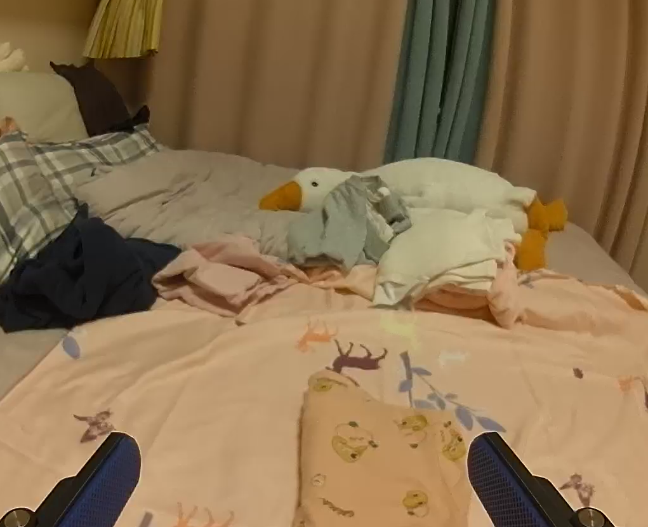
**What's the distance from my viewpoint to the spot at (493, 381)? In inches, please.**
21.0

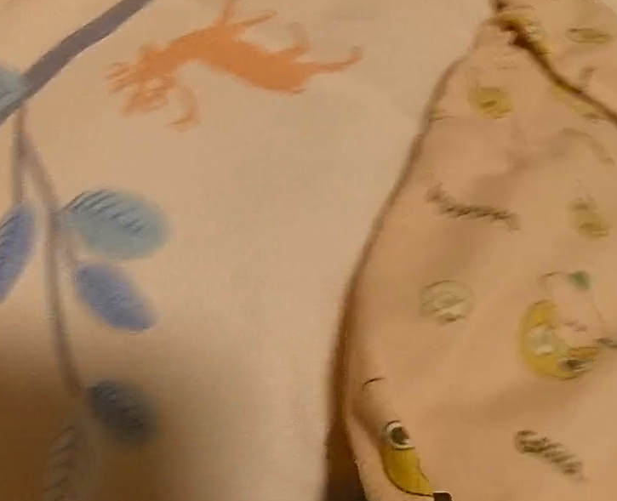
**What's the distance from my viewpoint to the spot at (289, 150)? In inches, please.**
5.3

